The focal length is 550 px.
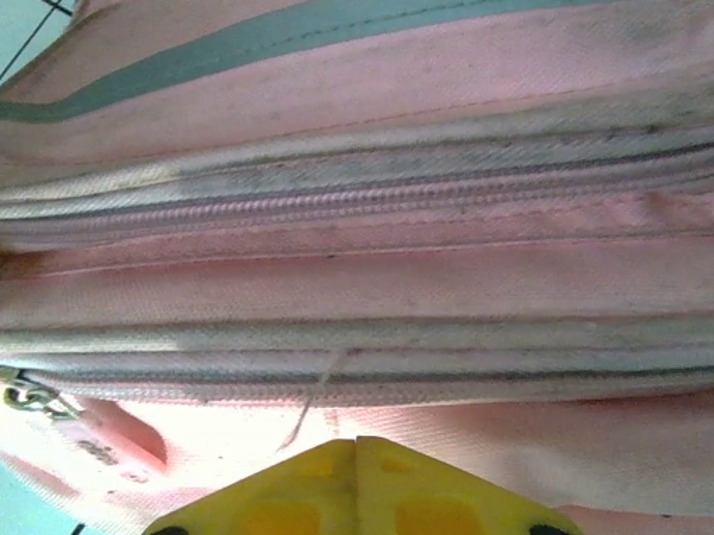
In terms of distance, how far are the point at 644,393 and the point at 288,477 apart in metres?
0.066

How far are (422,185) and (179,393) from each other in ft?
0.196

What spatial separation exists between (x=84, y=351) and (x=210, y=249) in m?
0.031

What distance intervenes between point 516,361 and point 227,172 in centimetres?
6.3

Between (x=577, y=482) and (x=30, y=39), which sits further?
(x=30, y=39)

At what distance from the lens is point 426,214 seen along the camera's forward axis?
0.107 m

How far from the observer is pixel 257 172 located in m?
0.104

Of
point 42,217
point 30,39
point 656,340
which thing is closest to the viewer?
point 656,340

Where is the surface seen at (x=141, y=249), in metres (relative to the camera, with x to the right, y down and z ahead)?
(-0.046, -0.004, 0.116)

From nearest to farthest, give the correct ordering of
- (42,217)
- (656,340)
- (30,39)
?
(656,340) → (42,217) → (30,39)

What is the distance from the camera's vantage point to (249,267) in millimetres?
109

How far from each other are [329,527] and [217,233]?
66 millimetres

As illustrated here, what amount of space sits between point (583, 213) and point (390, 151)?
0.039m

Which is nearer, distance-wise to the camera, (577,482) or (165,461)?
(577,482)

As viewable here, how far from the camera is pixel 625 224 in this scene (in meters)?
0.105

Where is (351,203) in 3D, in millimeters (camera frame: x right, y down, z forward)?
(-1, -12, 105)

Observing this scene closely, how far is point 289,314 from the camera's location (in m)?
0.100

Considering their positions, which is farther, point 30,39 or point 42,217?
point 30,39

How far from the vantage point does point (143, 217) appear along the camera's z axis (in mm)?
111

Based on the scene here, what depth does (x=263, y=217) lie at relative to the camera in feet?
0.356

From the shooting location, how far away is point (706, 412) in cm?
9.9

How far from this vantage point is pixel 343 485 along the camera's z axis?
0.240 feet

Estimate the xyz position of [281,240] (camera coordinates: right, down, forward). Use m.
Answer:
(-0.015, -0.005, 0.111)
